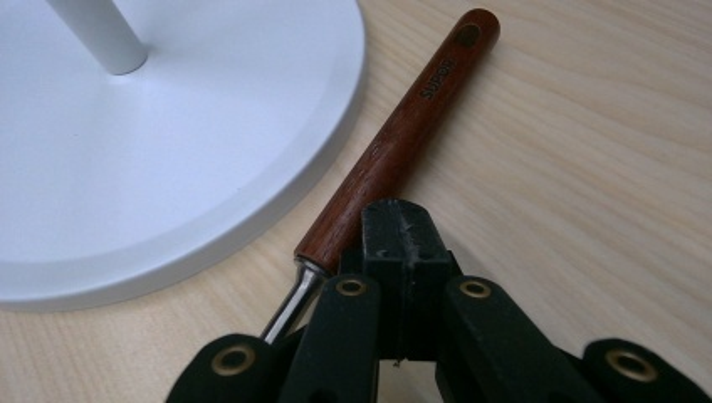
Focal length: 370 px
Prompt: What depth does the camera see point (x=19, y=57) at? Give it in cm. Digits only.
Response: 16.5

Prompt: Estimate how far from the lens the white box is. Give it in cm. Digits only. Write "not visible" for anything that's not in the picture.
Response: not visible

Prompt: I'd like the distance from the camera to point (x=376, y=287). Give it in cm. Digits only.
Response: 6.9

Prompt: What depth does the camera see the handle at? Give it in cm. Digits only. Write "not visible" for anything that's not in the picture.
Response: 12.5

